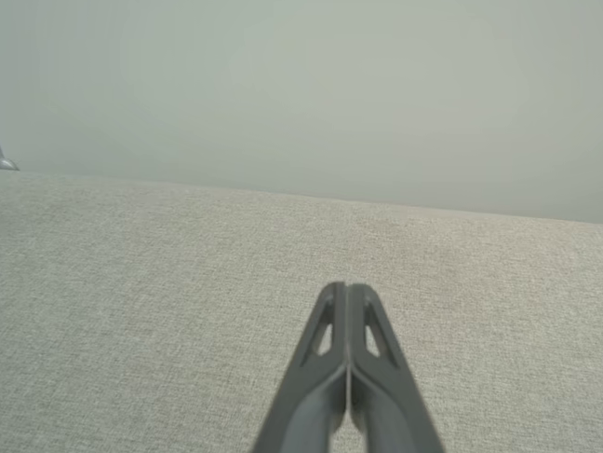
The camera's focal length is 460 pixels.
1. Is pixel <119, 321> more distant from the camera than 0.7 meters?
No.
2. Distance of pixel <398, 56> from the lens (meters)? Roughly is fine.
0.59 meters.
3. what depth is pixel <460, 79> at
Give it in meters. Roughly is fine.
0.58 meters.
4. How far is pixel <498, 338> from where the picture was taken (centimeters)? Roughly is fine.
29 centimeters.
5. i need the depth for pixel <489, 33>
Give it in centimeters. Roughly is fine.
55 centimeters.
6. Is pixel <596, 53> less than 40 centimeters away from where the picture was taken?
No.
